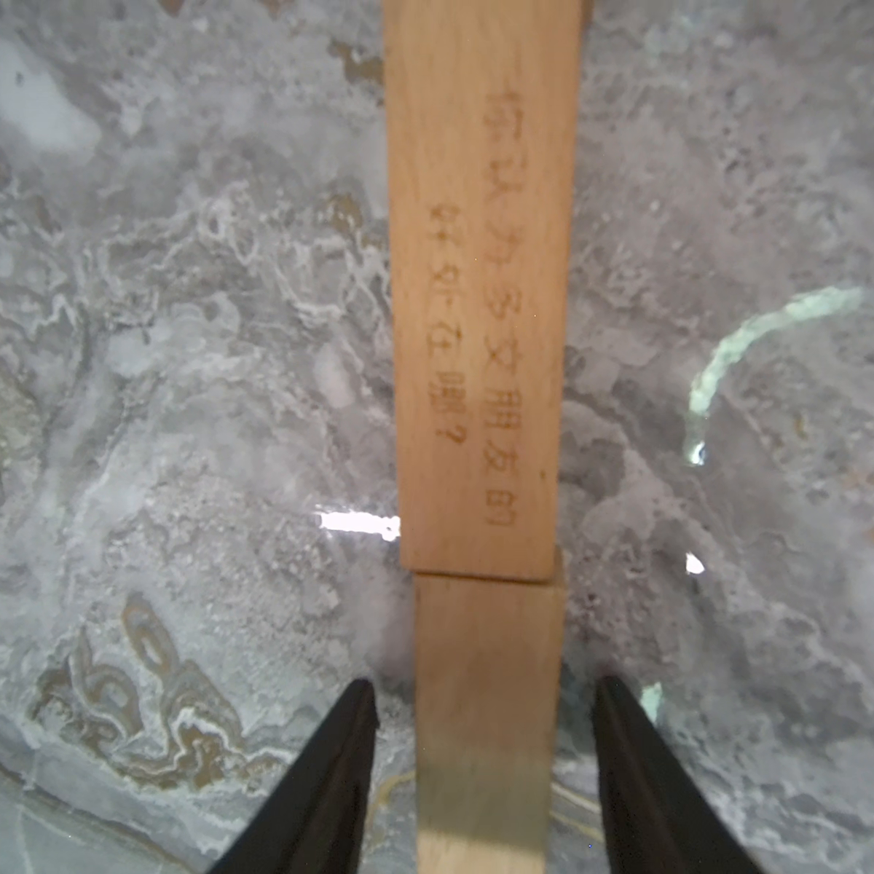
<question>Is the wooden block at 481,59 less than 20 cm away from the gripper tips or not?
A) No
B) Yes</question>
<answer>B</answer>
